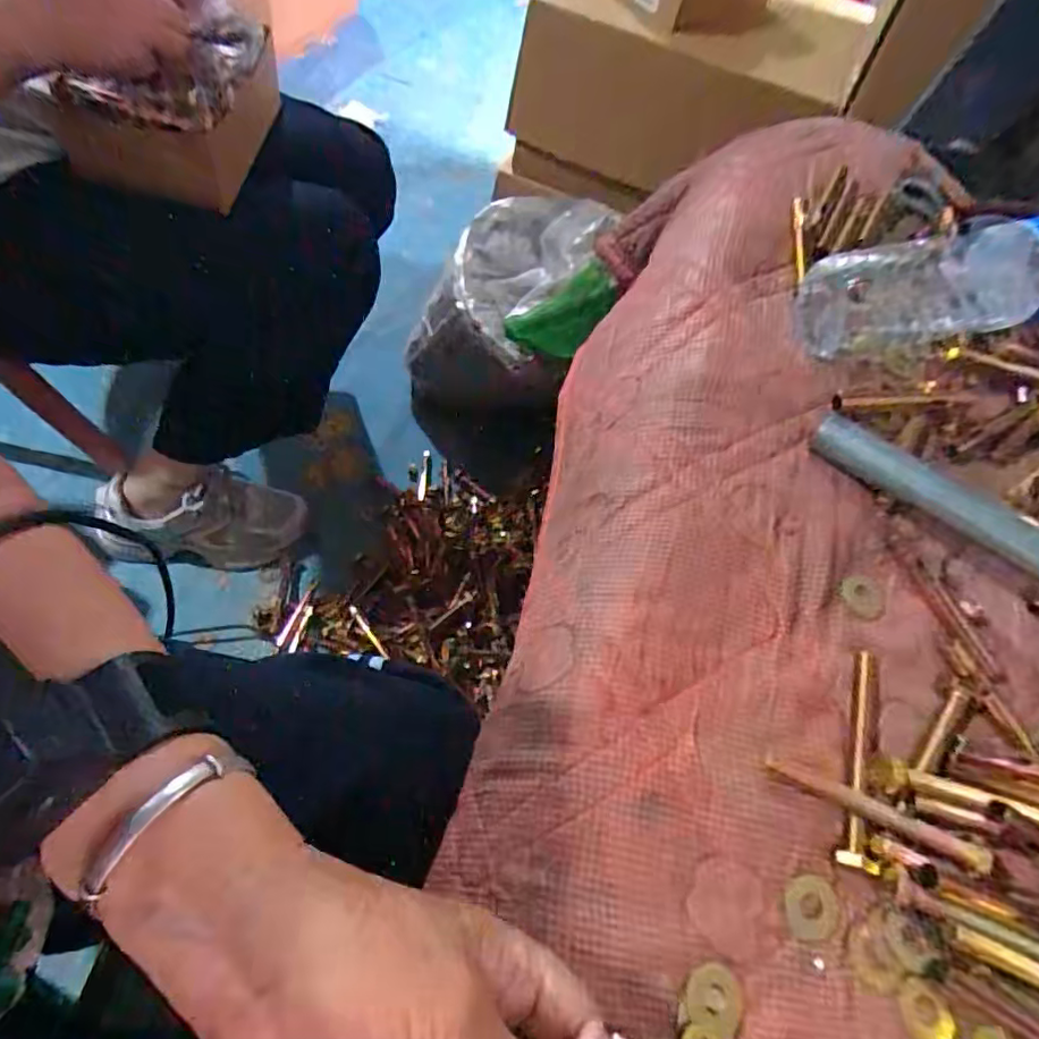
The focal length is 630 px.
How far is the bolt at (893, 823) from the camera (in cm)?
28.3
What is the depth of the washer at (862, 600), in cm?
34.8
